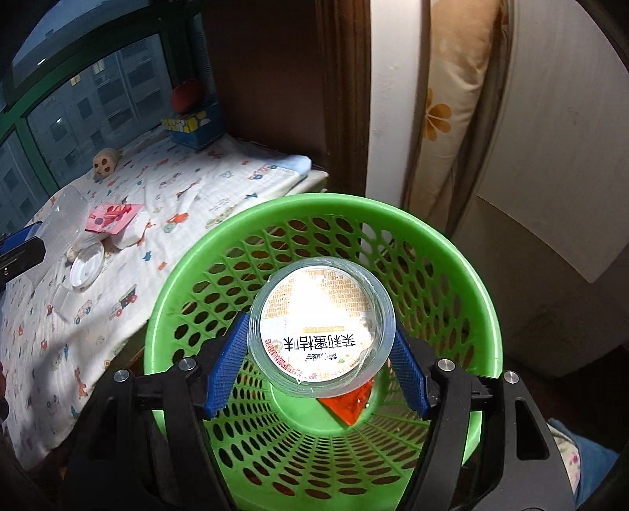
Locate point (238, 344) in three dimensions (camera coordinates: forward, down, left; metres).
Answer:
(0.098, 0.040, 0.035)

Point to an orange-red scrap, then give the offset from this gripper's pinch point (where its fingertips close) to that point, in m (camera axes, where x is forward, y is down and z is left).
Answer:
(350, 405), offset (0.164, 0.178, -0.047)

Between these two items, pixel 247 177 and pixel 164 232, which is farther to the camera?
pixel 247 177

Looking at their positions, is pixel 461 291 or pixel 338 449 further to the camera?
pixel 338 449

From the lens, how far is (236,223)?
8.43 inches

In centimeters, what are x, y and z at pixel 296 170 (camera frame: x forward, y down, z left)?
(33.3, -12.0, 2.9)

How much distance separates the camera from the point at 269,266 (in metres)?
0.271

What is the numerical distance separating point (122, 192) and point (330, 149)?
48.9 centimetres

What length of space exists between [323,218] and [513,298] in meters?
0.581

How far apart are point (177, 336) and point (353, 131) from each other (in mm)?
335

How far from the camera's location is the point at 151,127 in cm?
65.8

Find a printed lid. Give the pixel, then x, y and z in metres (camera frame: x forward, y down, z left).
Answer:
(322, 315), at (0.111, 0.029, -0.003)

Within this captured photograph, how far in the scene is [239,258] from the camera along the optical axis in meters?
0.231

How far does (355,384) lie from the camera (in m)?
0.090

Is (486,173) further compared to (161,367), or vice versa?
(486,173)

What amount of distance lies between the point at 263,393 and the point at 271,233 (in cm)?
23.3

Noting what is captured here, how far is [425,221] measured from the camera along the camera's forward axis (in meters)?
0.686

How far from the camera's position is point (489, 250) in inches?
18.11

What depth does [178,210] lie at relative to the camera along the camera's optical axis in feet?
1.066
